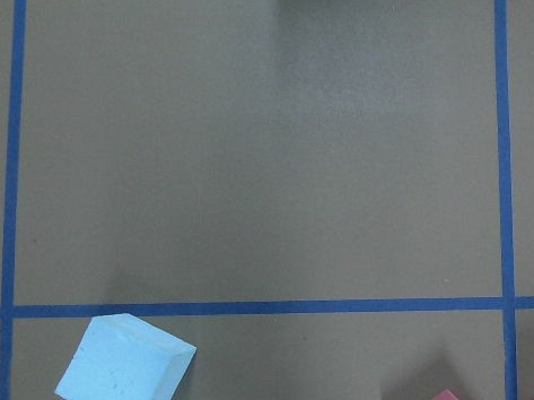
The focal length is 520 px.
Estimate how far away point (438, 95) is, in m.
0.427
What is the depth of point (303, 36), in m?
0.429
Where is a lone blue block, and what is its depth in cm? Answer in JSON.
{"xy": [125, 371], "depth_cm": 35.6}
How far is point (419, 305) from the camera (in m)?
0.418
